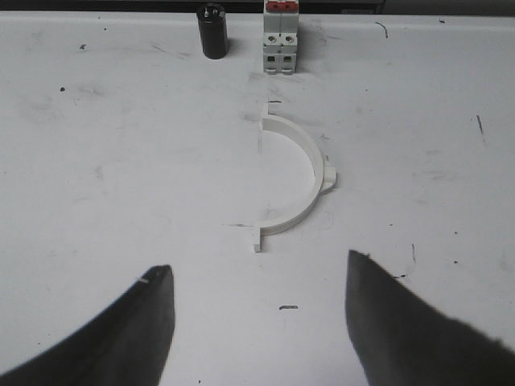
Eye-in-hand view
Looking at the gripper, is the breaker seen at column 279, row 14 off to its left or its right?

right

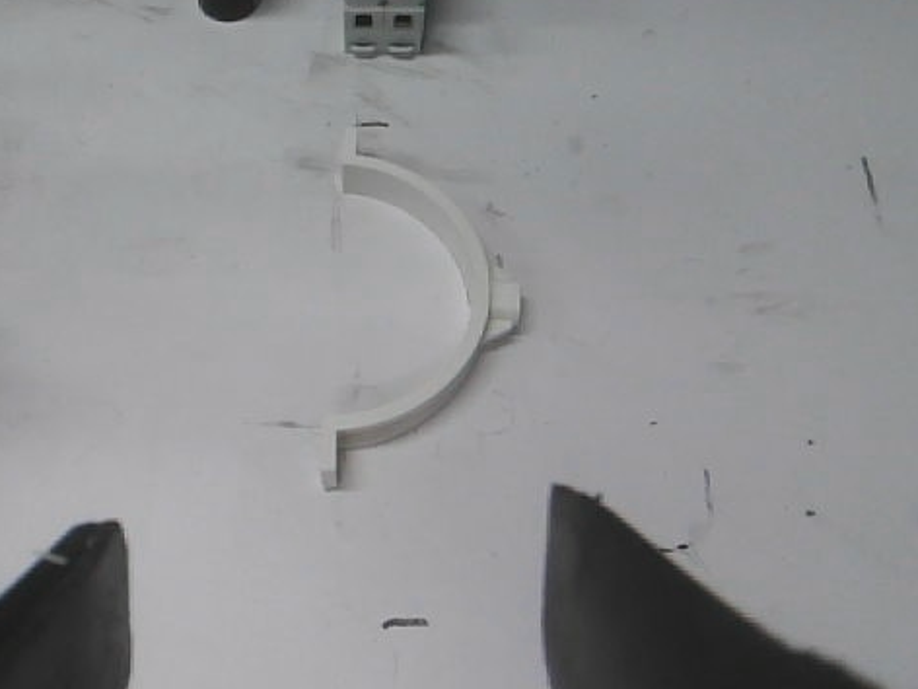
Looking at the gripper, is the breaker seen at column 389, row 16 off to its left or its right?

right

